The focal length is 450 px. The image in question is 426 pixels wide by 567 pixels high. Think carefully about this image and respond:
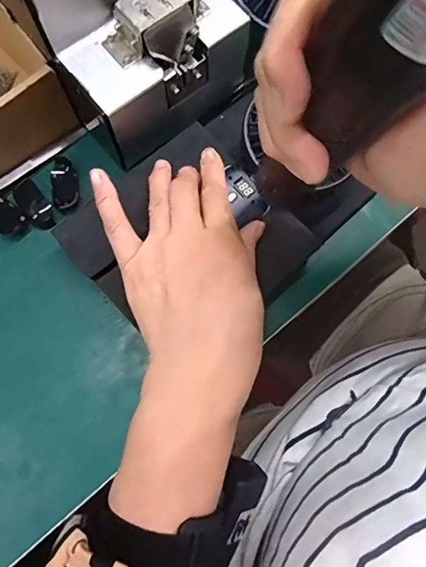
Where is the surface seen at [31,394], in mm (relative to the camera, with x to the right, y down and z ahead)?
(-126, 77, 320)

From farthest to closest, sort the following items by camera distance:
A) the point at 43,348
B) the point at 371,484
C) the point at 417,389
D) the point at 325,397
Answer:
the point at 325,397 → the point at 43,348 → the point at 417,389 → the point at 371,484

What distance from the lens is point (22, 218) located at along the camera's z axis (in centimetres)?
34.9

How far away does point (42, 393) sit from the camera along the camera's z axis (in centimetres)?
32.0

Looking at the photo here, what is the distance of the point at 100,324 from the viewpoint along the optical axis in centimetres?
33.5

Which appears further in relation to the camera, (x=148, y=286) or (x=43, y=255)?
(x=43, y=255)

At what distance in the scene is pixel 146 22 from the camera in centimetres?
27.5

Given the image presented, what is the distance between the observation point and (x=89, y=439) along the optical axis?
314 mm

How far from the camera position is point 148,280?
0.257 meters

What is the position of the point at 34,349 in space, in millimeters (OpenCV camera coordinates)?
(-127, 47, 327)

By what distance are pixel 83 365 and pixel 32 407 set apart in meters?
0.043

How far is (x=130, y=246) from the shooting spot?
0.268 metres

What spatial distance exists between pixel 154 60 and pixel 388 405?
0.922 ft

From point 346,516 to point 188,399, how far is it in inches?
4.13

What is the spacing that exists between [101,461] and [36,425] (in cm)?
5.1

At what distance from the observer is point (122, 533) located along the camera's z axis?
9.04 inches

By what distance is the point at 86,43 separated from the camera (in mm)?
295

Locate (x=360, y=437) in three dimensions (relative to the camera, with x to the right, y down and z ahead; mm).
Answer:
(100, 104, 302)

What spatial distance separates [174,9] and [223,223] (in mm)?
142

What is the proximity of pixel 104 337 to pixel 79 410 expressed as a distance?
53 mm

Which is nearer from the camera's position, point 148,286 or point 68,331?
point 148,286

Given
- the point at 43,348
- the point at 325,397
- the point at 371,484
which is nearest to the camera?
the point at 371,484
